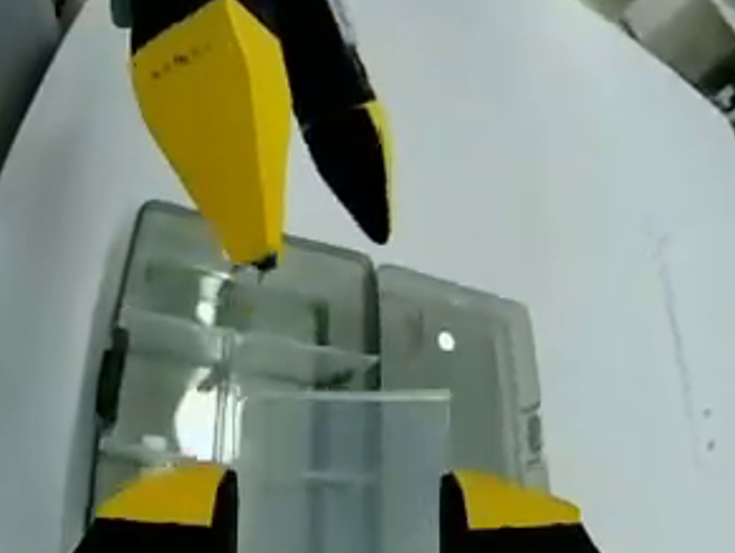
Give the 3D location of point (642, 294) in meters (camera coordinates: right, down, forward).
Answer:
(0.266, 0.021, 0.469)

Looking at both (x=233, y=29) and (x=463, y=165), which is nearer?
(x=233, y=29)

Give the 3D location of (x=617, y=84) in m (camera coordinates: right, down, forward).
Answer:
(0.366, -0.270, 0.678)

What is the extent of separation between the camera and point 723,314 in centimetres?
55.6

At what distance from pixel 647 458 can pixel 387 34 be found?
42.9 cm

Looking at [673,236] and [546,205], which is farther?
[673,236]

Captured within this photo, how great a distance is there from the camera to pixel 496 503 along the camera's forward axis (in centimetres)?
9.4

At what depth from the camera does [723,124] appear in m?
0.964

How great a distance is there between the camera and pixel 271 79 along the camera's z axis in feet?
0.285

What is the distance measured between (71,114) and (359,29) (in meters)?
0.263

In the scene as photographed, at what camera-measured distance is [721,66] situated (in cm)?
313.9

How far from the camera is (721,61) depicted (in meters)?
3.104

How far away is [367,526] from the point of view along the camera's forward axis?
0.706ft

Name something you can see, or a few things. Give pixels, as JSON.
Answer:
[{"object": "clear divider", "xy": [339, 465]}]

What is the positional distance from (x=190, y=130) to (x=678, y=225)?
25.48 inches

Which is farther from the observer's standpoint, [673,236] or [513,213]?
[673,236]

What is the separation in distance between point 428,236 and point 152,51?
0.948ft

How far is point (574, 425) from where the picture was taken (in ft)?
1.158
